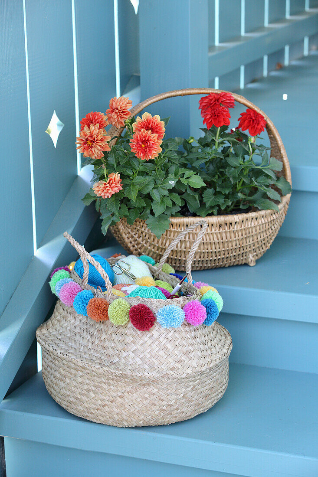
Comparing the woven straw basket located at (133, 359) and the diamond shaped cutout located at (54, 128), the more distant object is the diamond shaped cutout.
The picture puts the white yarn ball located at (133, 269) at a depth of 1.70 m.
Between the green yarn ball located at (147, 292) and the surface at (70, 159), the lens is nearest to the green yarn ball located at (147, 292).
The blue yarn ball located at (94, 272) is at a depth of 1.67 m.
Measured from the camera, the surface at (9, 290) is 1.69 m away.
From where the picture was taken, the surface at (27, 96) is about 1.69 m away.
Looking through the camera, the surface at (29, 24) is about 1.68 m away.
